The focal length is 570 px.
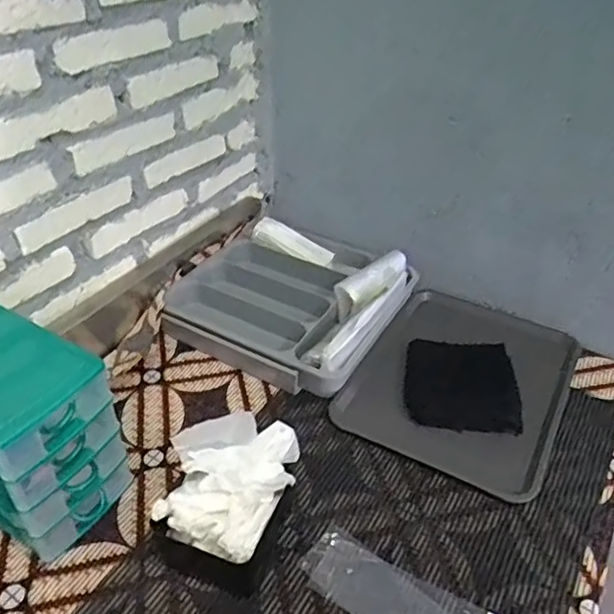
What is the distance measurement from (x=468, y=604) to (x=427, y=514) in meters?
0.110

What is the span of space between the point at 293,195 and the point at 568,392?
2.314 feet

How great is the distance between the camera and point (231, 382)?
86.6cm

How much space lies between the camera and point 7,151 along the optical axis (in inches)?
26.72

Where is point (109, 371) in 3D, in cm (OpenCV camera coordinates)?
(-29.2, 9.5, 84.3)

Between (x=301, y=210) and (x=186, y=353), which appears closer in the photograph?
(x=186, y=353)

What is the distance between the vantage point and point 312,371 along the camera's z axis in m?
0.810

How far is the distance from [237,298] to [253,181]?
0.303 meters

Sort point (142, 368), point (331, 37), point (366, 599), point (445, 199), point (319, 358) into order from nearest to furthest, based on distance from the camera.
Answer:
1. point (366, 599)
2. point (319, 358)
3. point (142, 368)
4. point (331, 37)
5. point (445, 199)

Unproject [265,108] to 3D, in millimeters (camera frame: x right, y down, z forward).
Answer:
(-81, -383, 1100)

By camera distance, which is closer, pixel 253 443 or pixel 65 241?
pixel 253 443

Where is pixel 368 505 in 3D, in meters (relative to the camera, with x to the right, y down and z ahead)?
(0.076, 0.243, 0.699)

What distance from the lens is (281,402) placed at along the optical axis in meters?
0.835

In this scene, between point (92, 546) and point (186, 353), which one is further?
point (186, 353)

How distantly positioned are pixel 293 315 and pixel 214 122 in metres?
0.367

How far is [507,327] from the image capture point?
0.977m

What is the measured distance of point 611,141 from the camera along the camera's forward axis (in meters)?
0.909

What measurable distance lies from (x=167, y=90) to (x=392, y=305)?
1.608 ft

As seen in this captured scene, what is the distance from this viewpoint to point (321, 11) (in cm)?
95.0

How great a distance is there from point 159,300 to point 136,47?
14.71 inches

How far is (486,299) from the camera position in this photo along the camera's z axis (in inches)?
43.15

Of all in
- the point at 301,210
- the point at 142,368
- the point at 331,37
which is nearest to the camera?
the point at 142,368

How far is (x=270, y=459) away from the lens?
0.639 meters
